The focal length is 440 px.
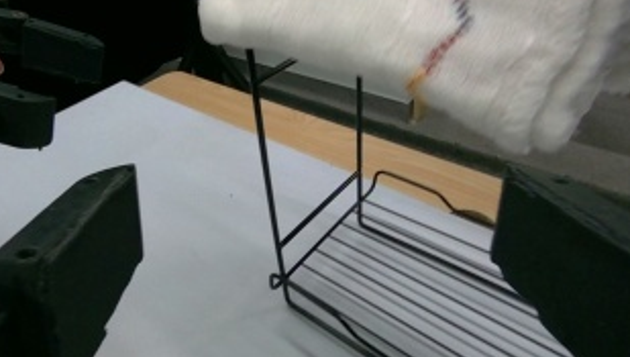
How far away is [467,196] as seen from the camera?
0.46 meters

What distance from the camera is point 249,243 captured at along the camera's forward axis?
1.317 ft

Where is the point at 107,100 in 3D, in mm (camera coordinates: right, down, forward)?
(-313, -116, 636)

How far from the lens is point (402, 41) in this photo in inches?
5.07

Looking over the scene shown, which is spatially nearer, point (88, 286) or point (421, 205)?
point (88, 286)

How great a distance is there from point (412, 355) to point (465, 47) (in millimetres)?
250

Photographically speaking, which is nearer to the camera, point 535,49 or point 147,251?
point 535,49

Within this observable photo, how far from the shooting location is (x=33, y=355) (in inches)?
2.49

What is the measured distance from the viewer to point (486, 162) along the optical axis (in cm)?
147.8

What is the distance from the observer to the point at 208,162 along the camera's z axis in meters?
0.50

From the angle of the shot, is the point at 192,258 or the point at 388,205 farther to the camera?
the point at 388,205

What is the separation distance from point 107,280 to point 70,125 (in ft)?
1.97

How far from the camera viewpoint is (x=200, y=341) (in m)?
0.33

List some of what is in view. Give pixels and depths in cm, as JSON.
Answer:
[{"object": "towel", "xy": [445, 5], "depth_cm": 12.6}]

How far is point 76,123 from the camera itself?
0.59m

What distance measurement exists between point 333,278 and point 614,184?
1301 millimetres

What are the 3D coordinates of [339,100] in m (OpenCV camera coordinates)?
(0.100, -0.326, 1.865)

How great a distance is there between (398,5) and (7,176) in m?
0.54
